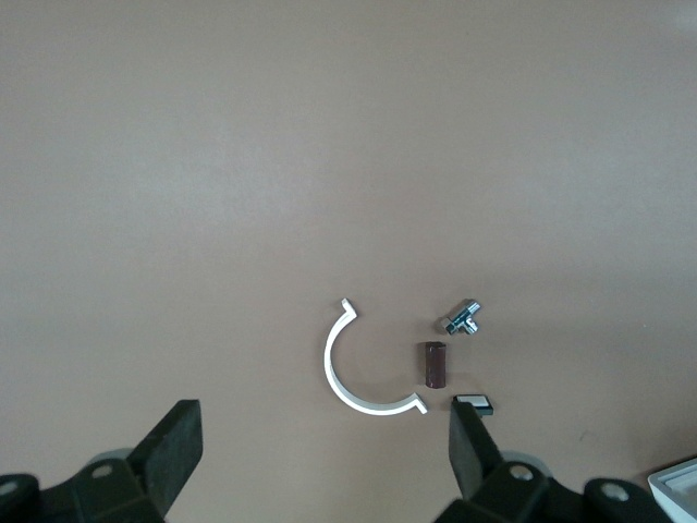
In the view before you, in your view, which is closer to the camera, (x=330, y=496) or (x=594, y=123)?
(x=594, y=123)

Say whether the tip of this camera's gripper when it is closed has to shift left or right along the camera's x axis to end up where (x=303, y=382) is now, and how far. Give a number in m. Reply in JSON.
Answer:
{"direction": "left", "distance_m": 0.062}

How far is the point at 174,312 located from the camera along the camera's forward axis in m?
0.618

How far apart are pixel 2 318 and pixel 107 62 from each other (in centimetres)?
40.5

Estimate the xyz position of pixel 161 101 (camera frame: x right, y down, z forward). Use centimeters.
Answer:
(-26.7, -23.1, 58.8)

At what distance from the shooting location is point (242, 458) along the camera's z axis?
2.098 feet

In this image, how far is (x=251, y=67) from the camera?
581 mm

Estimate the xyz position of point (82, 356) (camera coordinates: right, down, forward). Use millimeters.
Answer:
(-404, 135, 627)

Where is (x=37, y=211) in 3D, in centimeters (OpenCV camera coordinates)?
(-45.5, -7.9, 60.6)

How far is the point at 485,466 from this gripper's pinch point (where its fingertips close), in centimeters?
6.9

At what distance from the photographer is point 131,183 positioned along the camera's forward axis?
600 millimetres

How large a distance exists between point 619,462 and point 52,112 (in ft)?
3.195

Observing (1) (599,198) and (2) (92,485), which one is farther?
(1) (599,198)

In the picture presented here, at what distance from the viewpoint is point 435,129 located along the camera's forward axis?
1.924ft

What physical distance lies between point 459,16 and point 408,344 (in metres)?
0.462

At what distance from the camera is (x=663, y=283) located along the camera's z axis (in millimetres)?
604

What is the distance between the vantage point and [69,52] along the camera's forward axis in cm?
58.3

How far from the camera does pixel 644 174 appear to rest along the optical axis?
1.931ft

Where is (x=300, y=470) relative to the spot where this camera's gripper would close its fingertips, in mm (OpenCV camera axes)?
(-69, 248, 475)

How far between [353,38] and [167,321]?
48.2cm

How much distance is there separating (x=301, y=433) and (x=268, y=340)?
5.91 inches

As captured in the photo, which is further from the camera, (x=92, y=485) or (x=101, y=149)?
(x=101, y=149)

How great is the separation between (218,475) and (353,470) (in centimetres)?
20.7

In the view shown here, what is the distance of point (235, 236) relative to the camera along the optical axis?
606 millimetres

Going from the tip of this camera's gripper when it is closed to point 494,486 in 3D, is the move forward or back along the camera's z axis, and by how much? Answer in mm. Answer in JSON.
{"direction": "back", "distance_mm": 62}
